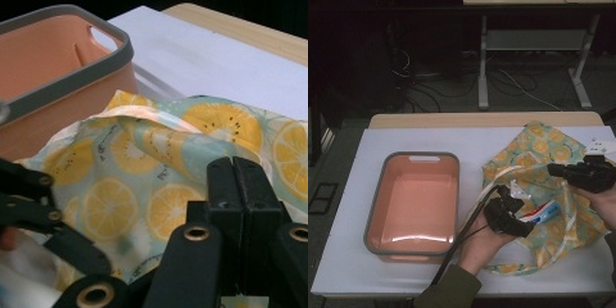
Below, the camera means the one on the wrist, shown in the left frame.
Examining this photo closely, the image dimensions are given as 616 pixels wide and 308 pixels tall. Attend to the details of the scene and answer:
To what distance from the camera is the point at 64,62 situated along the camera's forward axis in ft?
1.46

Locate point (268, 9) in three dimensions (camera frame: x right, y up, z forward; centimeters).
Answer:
(54.8, 69.5, 145.1)

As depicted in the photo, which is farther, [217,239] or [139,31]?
[139,31]

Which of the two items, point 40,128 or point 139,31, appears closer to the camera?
point 40,128

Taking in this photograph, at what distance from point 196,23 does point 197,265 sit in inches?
21.37

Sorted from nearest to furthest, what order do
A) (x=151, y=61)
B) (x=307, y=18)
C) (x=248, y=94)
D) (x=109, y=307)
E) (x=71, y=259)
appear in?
1. (x=109, y=307)
2. (x=71, y=259)
3. (x=248, y=94)
4. (x=151, y=61)
5. (x=307, y=18)

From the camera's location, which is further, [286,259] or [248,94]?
[248,94]

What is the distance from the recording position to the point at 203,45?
0.46 m

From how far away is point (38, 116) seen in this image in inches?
10.83

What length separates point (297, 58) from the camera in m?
0.41

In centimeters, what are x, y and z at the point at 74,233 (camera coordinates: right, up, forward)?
(-4.4, -4.5, 18.5)

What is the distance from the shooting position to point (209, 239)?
0.218 ft

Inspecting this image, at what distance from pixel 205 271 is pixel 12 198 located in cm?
15.2

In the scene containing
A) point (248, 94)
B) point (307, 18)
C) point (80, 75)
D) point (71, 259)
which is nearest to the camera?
point (71, 259)

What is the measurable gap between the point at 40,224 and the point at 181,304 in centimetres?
14.5

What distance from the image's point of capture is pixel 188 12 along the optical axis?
583mm

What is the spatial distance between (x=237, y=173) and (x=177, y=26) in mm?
479

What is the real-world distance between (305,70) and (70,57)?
12.12 inches

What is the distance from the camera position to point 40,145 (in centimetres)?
29.1

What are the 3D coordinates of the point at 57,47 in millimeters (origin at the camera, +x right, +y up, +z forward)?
(-123, 139, 430)

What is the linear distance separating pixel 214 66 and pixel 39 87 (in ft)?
0.76

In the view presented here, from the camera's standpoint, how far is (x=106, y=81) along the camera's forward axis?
29.3 cm

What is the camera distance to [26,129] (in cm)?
27.5
